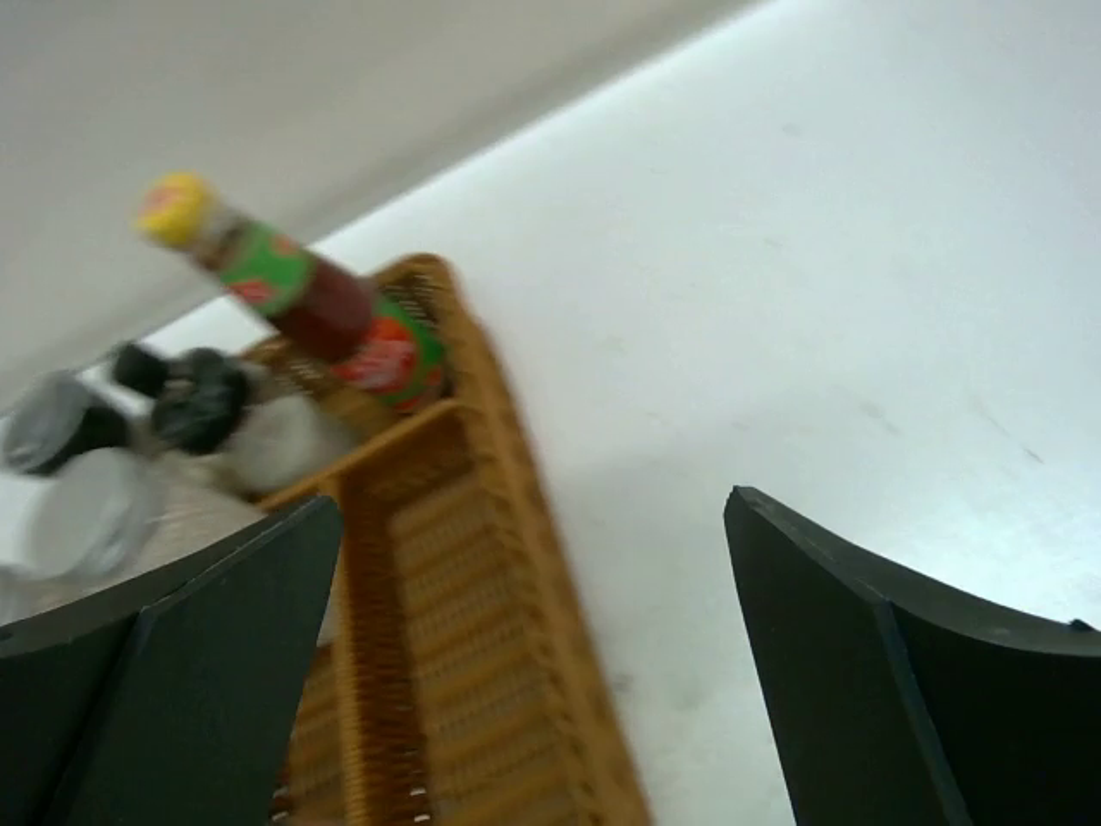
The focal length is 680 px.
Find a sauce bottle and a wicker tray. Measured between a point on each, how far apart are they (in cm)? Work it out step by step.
Sauce bottle: pixel (338, 319), depth ≈ 33.7 cm
Wicker tray: pixel (475, 713), depth ≈ 31.6 cm
Offset across the image ≈ 20.1 cm
Depth offset = 33.7 - 31.6 = 2.1 cm
Straight-line distance = sqrt(offset across the image^2 + depth offset^2) = sqrt(20.1^2 + 2.1^2) = 20.2 cm
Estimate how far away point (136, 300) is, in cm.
65.0
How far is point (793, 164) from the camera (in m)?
0.407
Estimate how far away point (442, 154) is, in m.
0.579
